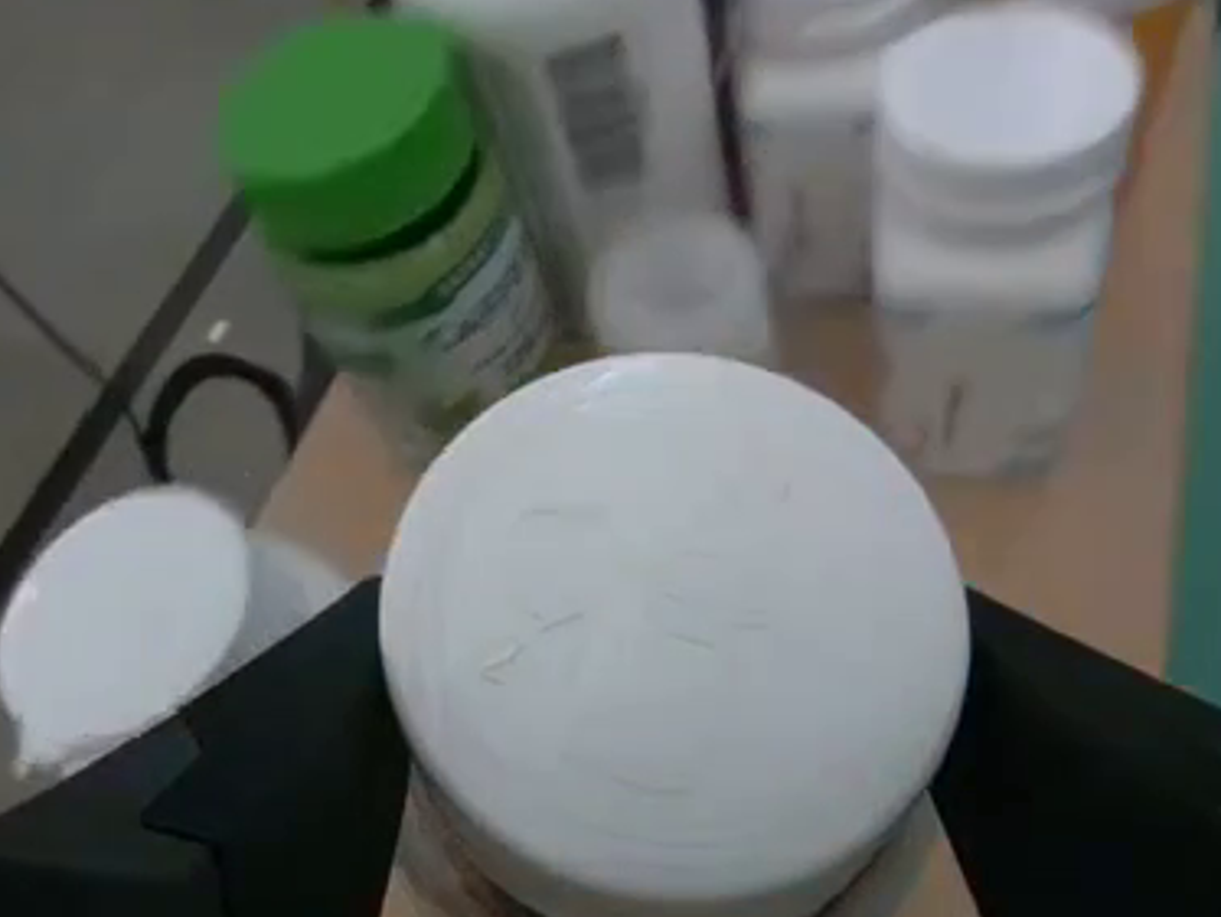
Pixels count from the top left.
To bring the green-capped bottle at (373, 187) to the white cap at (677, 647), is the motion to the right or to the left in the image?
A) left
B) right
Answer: B) right
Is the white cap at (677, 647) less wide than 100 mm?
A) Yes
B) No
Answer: A) Yes
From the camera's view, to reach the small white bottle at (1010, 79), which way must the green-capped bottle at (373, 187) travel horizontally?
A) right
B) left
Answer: A) right
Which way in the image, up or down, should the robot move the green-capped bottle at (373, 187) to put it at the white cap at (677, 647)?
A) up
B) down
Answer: B) down
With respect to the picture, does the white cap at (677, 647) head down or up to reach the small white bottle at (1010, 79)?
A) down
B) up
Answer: B) up
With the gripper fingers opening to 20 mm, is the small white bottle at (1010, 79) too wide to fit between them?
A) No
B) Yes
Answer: B) Yes
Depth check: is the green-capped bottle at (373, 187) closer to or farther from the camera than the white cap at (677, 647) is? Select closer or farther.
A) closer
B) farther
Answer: B) farther
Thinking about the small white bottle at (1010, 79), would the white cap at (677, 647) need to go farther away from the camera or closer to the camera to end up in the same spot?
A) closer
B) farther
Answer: B) farther
